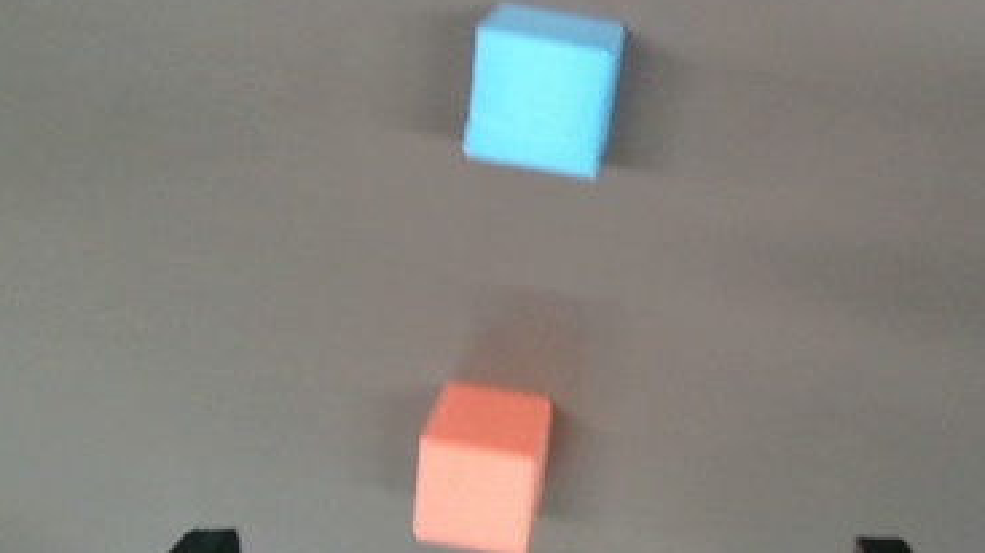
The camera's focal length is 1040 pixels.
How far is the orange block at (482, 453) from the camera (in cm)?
54.9
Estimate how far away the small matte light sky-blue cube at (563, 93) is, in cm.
46.1
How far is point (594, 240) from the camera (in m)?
0.55
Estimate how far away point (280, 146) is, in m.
0.55
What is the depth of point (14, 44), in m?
0.54
